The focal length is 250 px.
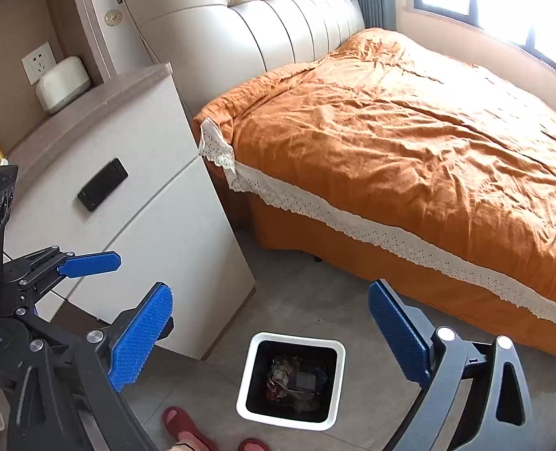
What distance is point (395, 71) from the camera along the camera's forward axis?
2.730 feet

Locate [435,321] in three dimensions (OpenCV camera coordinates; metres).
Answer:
(0.581, 0.356, 0.712)

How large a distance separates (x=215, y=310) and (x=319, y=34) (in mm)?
1202

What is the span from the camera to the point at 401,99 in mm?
651

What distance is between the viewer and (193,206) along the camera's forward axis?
432 mm

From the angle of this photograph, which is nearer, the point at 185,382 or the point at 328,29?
the point at 185,382

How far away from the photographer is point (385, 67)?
86.8cm

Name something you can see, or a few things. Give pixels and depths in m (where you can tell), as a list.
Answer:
- padded cream headboard [271, 24]: 0.629 m
- white bin [291, 382]: 0.619 m
- white nightstand [124, 211]: 0.304 m
- bed [409, 147]: 0.502 m
- wall socket [38, 62]

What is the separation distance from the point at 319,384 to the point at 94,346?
2.372ft

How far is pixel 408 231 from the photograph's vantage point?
473 mm

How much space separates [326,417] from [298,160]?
1.886ft

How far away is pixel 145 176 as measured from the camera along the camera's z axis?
12.44 inches

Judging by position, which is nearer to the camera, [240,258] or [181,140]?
[181,140]

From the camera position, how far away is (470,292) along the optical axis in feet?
1.587

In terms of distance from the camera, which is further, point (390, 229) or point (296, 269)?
point (296, 269)

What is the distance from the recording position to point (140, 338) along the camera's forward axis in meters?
0.076

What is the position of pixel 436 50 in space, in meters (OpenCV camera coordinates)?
(1.320, -1.415, 1.280)

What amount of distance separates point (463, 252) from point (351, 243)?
0.305 metres
